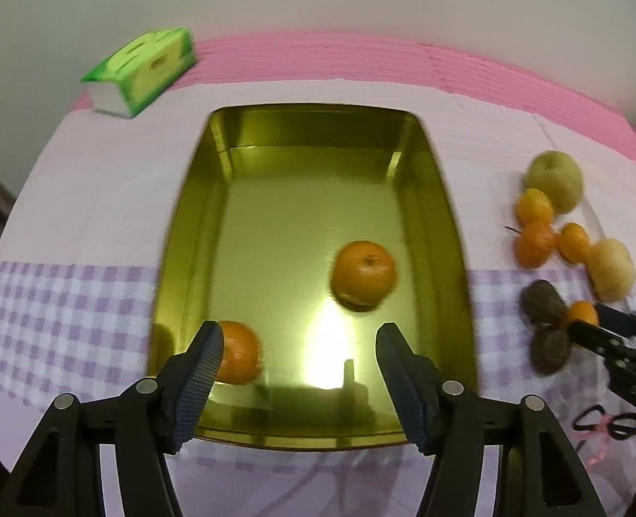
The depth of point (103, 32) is 30 centimeters.
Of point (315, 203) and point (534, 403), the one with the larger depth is point (315, 203).
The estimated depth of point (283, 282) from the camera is 21 centimeters.
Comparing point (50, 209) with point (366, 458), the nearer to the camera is point (366, 458).
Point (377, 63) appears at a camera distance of 34 centimeters.
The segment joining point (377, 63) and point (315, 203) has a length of 26 centimeters.
